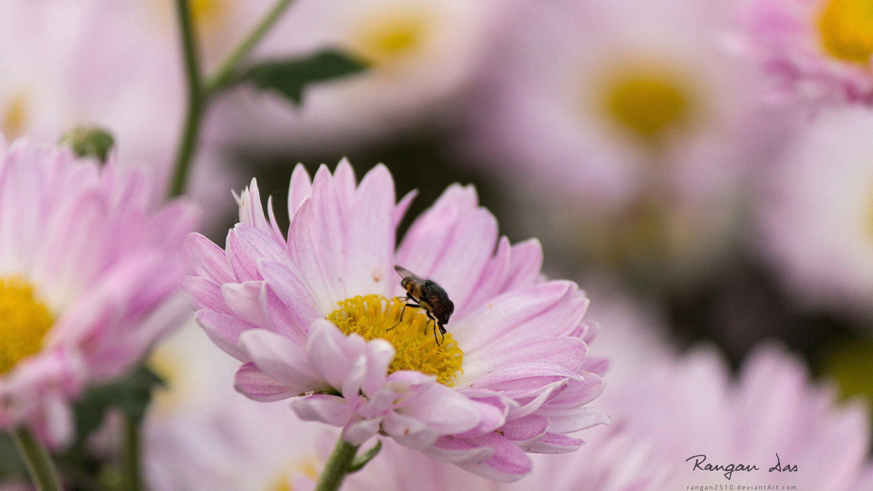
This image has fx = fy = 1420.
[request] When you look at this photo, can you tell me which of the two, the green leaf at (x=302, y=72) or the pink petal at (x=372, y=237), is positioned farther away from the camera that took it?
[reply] The green leaf
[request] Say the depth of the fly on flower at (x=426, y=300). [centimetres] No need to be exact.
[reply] 14 centimetres
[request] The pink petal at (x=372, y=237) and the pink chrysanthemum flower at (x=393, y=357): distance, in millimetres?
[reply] 16 millimetres
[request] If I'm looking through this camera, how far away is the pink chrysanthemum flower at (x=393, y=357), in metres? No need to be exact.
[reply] 0.13 metres
